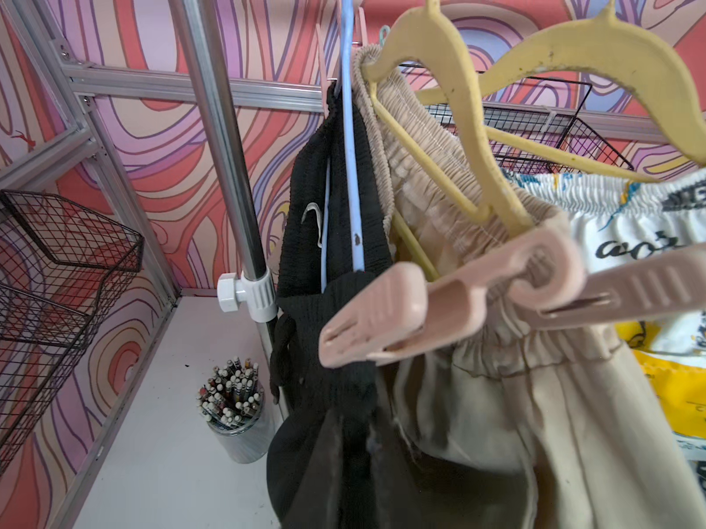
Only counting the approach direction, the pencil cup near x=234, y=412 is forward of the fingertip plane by 20.9cm.
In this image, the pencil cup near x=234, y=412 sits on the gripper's left.
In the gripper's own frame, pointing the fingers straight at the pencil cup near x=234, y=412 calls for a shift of 16.1cm to the left and 26.6cm down.
